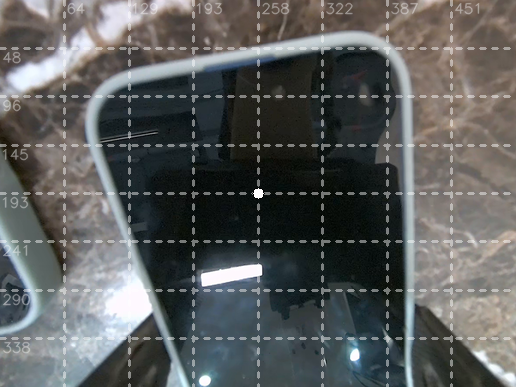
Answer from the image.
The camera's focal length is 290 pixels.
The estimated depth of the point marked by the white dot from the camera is 7.7 centimetres.
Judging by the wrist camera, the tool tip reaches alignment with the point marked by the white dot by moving up.
